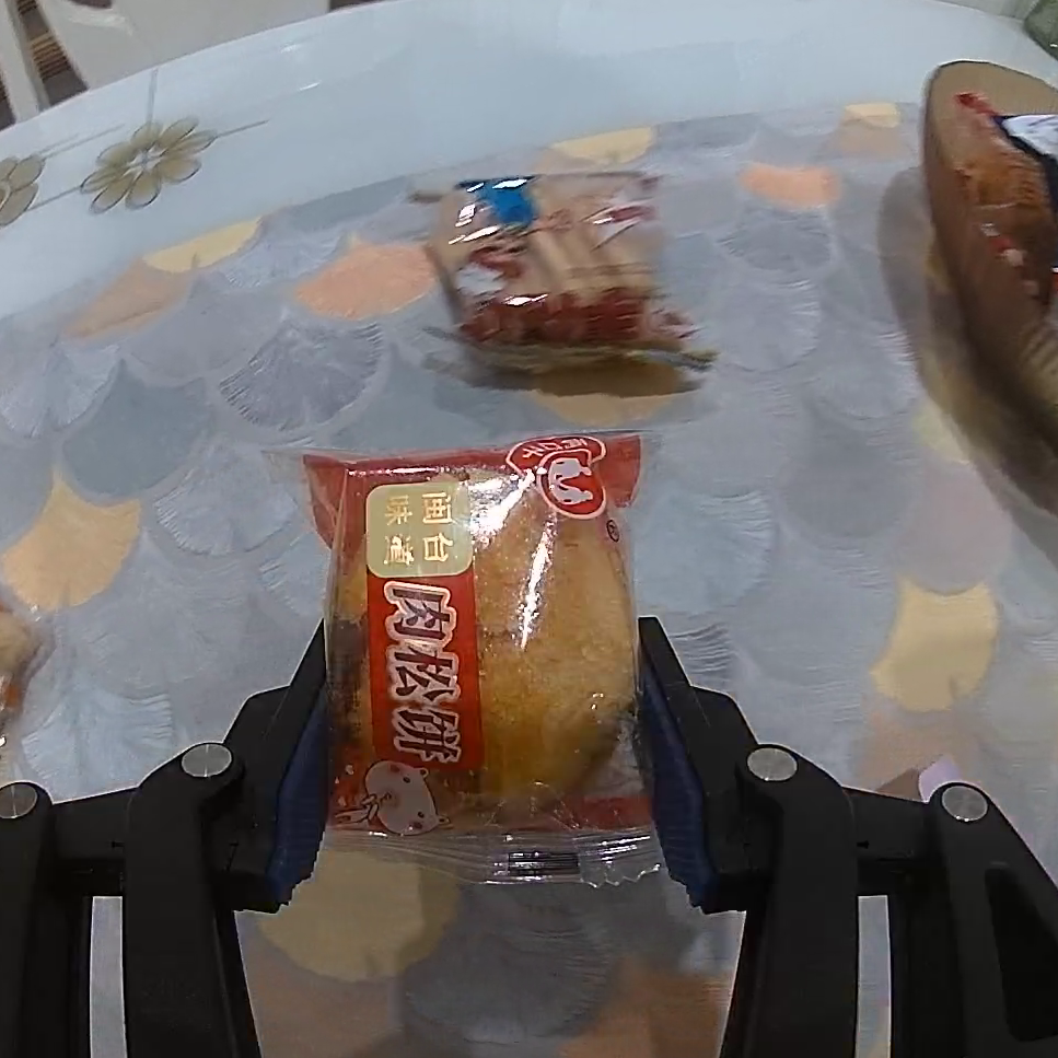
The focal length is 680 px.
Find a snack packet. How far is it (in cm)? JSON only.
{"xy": [483, 625], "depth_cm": 9.4}
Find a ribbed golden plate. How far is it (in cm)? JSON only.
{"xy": [1030, 373], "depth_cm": 16.9}
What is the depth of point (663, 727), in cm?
8.6
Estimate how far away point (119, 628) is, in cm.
18.2
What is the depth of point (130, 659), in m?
0.179
